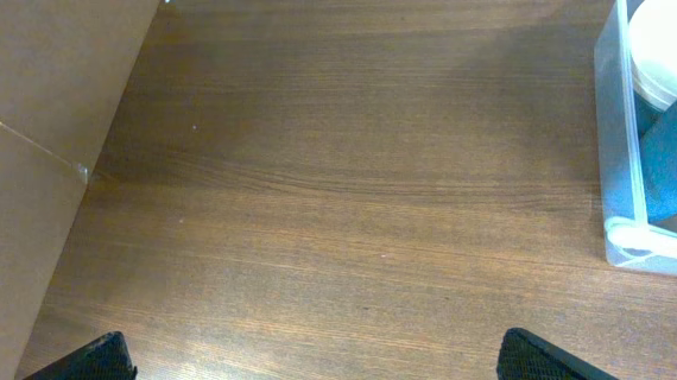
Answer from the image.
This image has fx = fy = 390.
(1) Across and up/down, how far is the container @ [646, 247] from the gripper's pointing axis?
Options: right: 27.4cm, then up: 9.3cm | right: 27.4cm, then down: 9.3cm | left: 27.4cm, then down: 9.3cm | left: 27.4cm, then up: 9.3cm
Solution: right: 27.4cm, then down: 9.3cm
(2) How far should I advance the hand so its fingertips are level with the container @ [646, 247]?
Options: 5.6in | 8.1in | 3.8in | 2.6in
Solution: 8.1in
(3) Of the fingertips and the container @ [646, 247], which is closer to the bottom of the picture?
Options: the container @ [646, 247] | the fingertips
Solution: the fingertips
